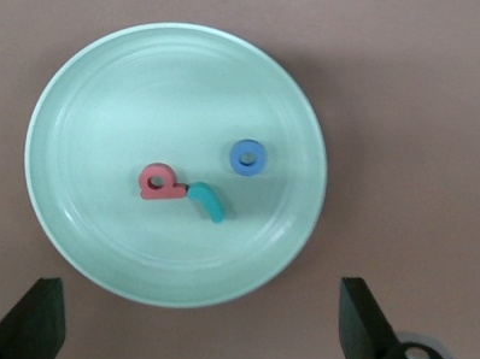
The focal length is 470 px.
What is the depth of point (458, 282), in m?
0.353
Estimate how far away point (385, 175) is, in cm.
33.5
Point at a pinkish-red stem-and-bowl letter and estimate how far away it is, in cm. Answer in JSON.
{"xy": [159, 181], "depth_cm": 33.1}
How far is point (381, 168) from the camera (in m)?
0.334
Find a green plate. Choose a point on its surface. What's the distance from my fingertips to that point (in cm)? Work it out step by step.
Where the fingertips would meet: at (203, 287), depth ≈ 16.4 cm
Green plate: at (97, 119), depth ≈ 31.9 cm
Forward = object depth - fingertip depth = 31.9 - 16.4 = 15.5 cm
Right of the fingertips ≈ -8.2 cm
Down from the fingertips ≈ -5.6 cm
Distance = sqrt(forward^2 + right^2 + down^2) = sqrt(15.5^2 + (-8.2)^2 + (-5.6)^2) = 18.4 cm
